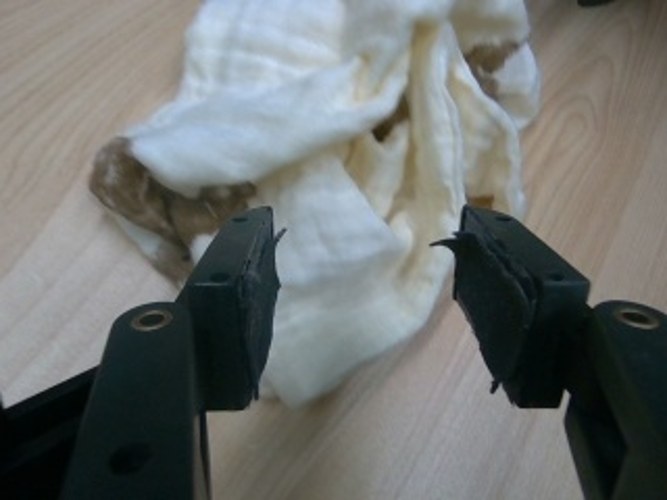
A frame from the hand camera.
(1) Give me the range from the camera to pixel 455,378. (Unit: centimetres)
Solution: The camera is 14.5cm from pixel 455,378.
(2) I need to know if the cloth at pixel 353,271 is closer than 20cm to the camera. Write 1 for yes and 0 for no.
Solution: 1
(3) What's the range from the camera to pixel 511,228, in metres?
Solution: Roughly 0.093m from the viewpoint.
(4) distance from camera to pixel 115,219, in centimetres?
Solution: Approximately 14.9cm.
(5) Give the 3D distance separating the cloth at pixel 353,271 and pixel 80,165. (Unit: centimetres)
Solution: Roughly 10.2cm in a straight line.
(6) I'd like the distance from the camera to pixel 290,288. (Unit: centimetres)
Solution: 13.5cm from the camera.
